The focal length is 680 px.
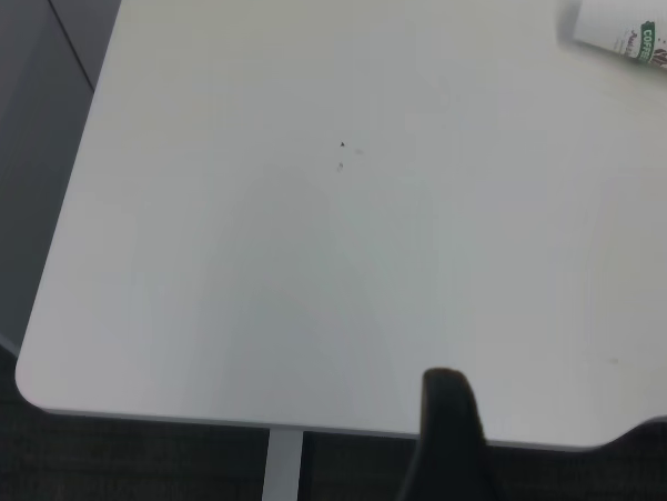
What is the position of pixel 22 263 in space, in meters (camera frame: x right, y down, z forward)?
(-0.437, 0.019, 0.972)

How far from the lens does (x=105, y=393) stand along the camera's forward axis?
0.483 metres

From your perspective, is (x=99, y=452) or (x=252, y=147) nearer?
(x=252, y=147)

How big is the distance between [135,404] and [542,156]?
0.368 meters

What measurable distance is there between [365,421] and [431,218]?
16.8 cm

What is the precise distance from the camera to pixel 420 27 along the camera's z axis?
621 mm

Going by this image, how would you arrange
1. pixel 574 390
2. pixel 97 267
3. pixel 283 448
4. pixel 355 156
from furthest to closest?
pixel 283 448 → pixel 355 156 → pixel 97 267 → pixel 574 390

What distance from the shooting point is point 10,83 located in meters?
0.916

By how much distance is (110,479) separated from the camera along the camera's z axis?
1293mm

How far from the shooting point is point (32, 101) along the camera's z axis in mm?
969

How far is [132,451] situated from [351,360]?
96.8 centimetres

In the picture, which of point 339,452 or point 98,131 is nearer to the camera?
point 98,131

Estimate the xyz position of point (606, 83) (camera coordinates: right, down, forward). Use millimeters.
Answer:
(234, -143, 587)

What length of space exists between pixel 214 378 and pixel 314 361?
72 millimetres

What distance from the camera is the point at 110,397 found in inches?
18.98

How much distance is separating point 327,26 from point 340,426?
1.187 ft

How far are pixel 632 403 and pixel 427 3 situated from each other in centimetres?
39.0

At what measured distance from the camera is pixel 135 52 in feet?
2.032

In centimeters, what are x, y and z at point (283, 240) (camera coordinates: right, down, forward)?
(-3.9, -0.8, 53.2)

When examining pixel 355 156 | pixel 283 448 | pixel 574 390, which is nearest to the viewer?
pixel 574 390

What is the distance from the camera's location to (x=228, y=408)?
1.560ft

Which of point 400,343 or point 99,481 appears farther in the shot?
point 99,481

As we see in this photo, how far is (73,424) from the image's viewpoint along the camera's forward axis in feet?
4.408
